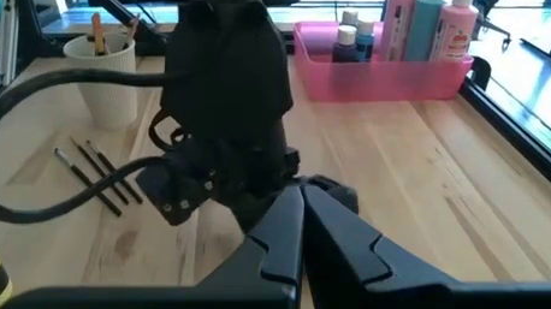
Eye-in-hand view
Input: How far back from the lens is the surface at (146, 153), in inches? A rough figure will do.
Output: About 19 in
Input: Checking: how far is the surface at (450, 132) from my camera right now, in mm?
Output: About 536 mm
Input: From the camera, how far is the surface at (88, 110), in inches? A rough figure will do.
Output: About 22 in
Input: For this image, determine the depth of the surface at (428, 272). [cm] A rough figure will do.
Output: About 6 cm
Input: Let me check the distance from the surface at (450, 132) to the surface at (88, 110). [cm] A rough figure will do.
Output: About 51 cm
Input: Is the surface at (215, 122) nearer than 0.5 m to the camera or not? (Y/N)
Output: Y
